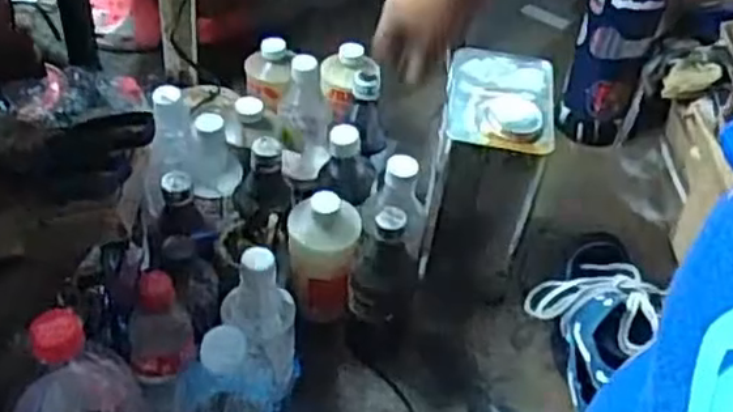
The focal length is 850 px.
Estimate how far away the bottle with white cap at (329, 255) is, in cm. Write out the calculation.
Edge pixels: (332, 191), (307, 319)
True span ≈ 13.4 cm
Apparent span = √((332 - 307)² + (319 - 191)²) = 130 px
Depth = focal length · true span / apparent span = 850 · 13.4 / 130 = 87.6 cm
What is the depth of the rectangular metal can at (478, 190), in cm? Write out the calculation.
Edge pixels: (514, 54), (476, 297)
True span ≈ 27.3 cm
Apparent span = √((514 - 476)² + (297 - 54)²) = 246 px
Depth = focal length · true span / apparent span = 850 · 27.3 / 246 = 94.3 cm
